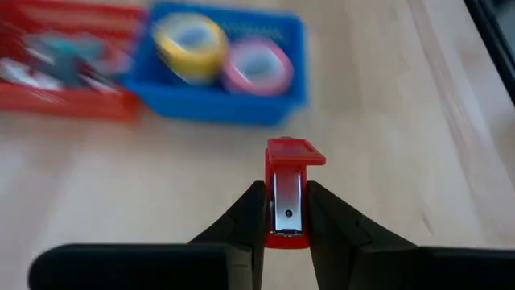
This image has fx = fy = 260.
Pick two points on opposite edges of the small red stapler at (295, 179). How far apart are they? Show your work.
Real span: about 4.5 cm
Edge pixels: (295, 138), (295, 248)
Span in the image = 248 - 138 = 110 px
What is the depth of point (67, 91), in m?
0.215
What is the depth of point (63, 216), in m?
0.214
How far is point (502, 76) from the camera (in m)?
0.334
